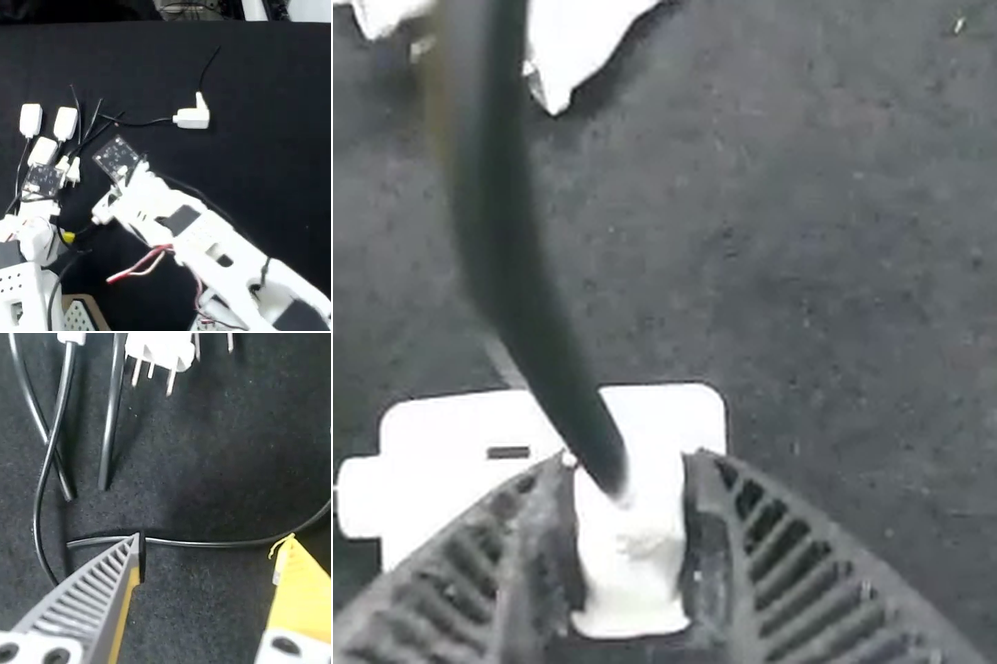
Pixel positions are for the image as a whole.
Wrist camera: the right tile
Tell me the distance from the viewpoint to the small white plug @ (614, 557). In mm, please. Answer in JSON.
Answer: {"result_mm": 124}
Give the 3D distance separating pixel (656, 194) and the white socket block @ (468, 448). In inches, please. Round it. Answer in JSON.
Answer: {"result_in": 2}
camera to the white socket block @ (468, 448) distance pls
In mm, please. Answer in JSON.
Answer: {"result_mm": 156}
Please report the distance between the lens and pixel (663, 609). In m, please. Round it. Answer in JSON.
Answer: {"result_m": 0.13}
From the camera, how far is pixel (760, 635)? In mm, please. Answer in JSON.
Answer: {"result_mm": 101}
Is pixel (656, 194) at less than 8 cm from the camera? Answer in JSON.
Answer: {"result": false}
